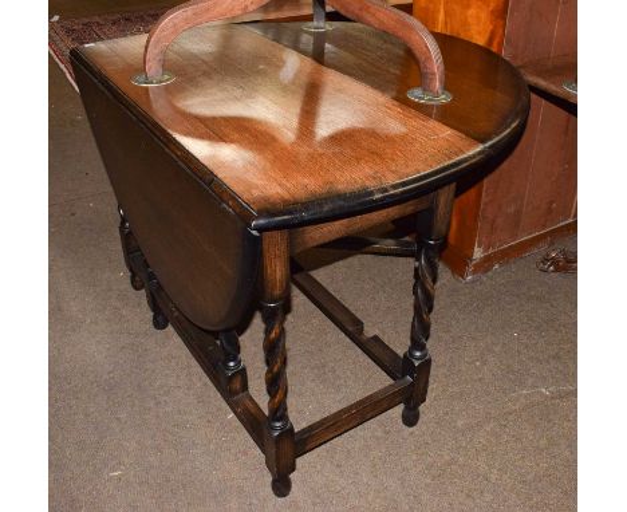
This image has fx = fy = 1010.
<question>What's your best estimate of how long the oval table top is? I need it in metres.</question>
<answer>~0.94 m</answer>
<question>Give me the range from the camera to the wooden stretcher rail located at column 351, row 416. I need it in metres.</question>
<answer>~2.38 m</answer>
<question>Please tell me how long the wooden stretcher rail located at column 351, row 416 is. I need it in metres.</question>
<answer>~0.31 m</answer>
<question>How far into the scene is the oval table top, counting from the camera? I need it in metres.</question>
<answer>~2.12 m</answer>
